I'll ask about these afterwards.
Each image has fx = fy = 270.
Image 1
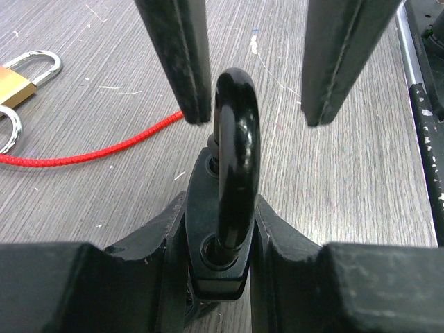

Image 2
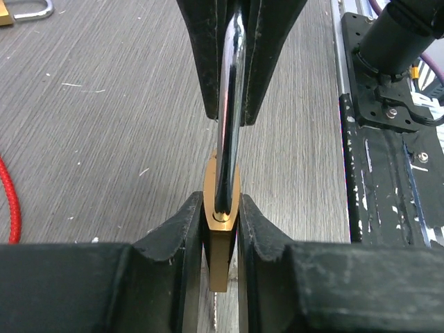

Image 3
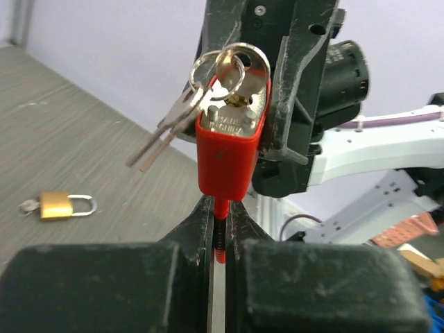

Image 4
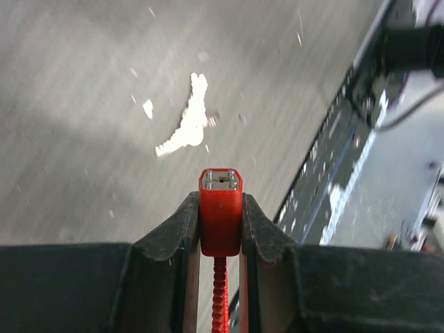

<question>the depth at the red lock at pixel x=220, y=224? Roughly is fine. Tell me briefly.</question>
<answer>Looks like 0.11 m.</answer>
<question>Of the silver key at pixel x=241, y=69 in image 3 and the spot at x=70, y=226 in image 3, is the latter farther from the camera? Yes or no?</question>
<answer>yes</answer>
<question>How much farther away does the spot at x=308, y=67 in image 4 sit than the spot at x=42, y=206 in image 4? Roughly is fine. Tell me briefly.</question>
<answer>Just about 0.13 m.</answer>
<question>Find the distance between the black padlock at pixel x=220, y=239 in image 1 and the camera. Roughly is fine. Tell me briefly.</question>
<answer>Its depth is about 0.08 m.</answer>
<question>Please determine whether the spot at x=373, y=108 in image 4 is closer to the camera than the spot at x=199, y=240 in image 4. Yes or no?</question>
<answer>no</answer>
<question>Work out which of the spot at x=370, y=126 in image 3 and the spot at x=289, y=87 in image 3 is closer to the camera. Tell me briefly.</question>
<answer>It's the spot at x=289, y=87 in image 3.</answer>
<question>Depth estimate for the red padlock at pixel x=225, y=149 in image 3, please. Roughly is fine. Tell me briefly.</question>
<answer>I'd estimate 0.07 m.</answer>
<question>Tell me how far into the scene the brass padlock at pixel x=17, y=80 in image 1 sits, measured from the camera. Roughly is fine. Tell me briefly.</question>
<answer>Around 0.22 m.</answer>
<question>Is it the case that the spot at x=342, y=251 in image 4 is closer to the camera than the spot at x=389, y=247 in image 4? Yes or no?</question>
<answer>yes</answer>
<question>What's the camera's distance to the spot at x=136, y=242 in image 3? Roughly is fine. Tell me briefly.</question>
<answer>About 0.46 m.</answer>
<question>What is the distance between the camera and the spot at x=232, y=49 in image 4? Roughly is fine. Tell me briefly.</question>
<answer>I'd say 0.24 m.</answer>
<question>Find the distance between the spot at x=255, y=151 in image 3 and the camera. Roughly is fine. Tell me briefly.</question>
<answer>That's 0.08 m.</answer>
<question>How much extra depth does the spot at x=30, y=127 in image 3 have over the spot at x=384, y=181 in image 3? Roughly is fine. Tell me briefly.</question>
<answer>Looks like 0.09 m.</answer>
